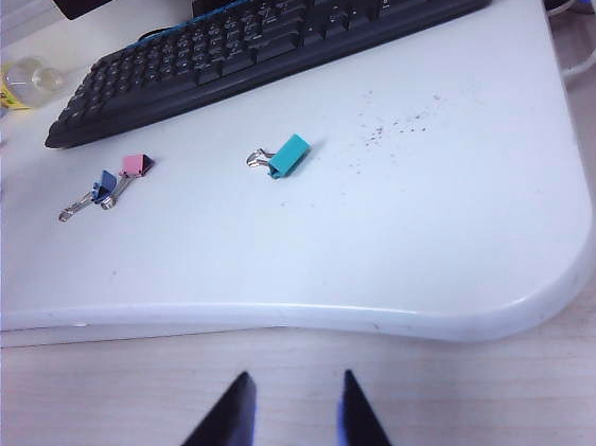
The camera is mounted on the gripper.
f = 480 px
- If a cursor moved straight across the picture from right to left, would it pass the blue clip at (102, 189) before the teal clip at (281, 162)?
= no
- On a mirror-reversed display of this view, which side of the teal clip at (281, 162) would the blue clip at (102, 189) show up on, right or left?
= right
